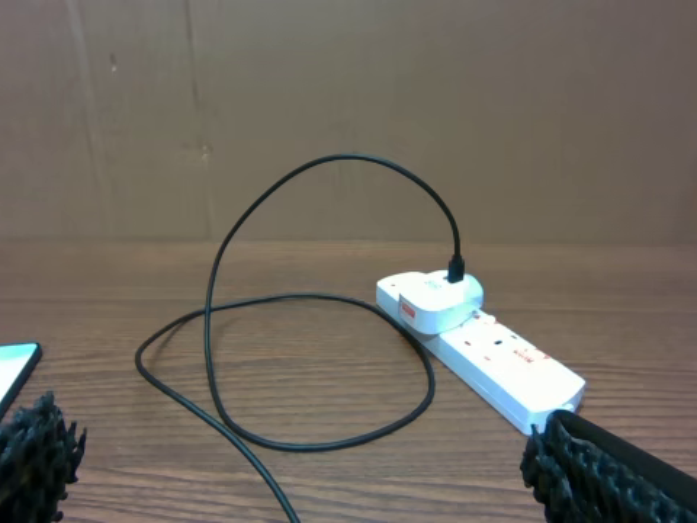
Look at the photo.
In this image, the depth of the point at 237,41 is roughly 53.2 centimeters.
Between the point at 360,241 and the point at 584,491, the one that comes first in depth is the point at 584,491.
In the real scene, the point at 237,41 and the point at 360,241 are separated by 28.6 centimeters, point to point.
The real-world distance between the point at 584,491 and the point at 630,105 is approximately 60.0 centimeters.
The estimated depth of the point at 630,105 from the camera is 56.5 centimeters.
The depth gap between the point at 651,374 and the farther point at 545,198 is 21.9 centimeters.
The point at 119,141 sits 57.9 centimeters from the camera.
